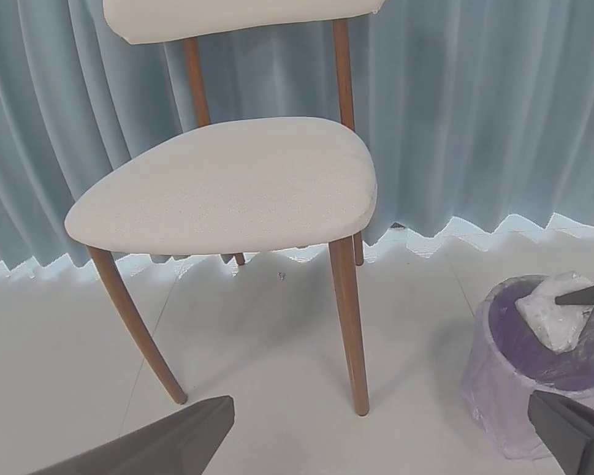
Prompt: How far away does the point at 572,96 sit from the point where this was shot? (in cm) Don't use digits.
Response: Sixty-two centimetres

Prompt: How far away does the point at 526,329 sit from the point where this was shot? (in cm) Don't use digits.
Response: Forty-five centimetres

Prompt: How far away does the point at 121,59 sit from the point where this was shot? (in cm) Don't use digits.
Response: Sixty-two centimetres

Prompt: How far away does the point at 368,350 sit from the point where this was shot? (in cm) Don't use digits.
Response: Sixty-nine centimetres

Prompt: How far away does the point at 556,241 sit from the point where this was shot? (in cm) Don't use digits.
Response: Eighty-three centimetres

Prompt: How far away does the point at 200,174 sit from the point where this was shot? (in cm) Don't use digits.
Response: Forty-one centimetres

